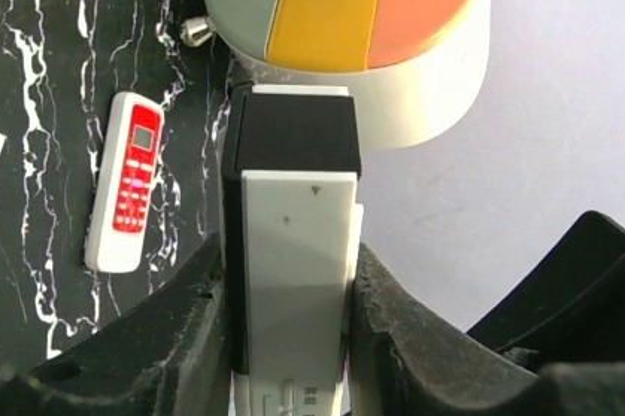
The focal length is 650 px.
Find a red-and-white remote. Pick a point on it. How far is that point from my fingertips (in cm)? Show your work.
Where the fingertips would meet: at (289, 247), depth ≈ 14.9 cm
Red-and-white remote: at (133, 134), depth ≈ 48.3 cm
Forward = object depth − fingertip depth = 48.3 − 14.9 = 33.4 cm
Right of the fingertips ≈ -12.2 cm
Down from the fingertips ≈ -4.4 cm
Total distance = √(forward² + right² + down²) = √(33.4² + (-12.2)² + (-4.4)²) = 35.8 cm
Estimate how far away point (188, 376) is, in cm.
7.7
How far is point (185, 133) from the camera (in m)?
0.59
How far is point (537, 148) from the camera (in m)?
0.74
